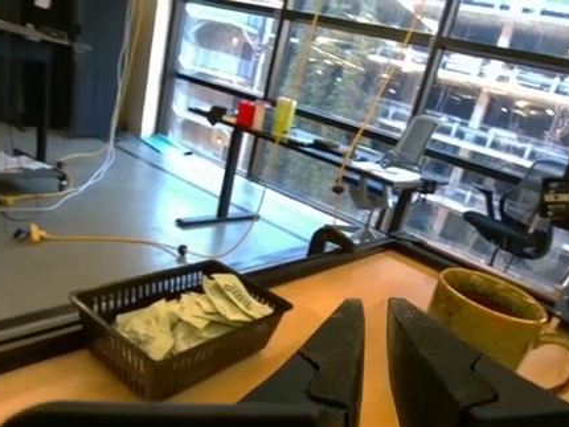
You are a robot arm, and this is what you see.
the black bin z distance from camera: 297 mm
sensor-to-mug distance: 362 mm
approx. length of the black bin: 170 mm
estimated 3D distance, the black bin @ [155, 378] to the mug @ [494, 315]: 272 mm
